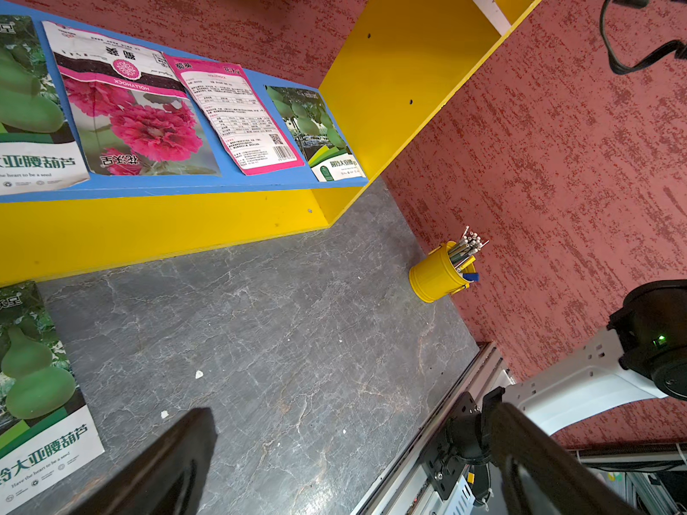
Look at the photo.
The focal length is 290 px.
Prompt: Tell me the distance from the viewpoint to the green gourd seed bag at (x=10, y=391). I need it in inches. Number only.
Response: 10.4

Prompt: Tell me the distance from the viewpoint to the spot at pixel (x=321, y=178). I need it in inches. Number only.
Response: 16.8

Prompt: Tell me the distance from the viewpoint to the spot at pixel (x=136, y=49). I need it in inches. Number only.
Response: 13.0

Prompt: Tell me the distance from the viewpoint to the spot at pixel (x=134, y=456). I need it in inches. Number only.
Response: 11.4

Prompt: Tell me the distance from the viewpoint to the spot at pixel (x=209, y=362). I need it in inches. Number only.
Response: 14.4

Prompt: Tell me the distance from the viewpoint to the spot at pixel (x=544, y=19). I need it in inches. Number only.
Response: 22.3

